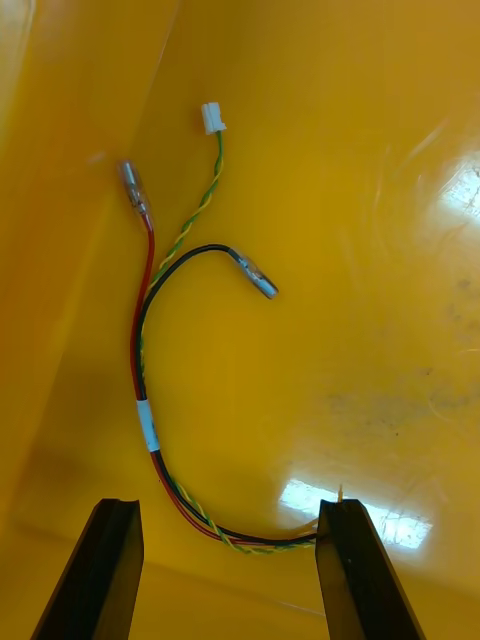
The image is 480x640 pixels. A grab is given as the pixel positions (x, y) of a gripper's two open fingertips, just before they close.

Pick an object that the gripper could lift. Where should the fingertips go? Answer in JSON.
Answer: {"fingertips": [[226, 300], [284, 246]]}

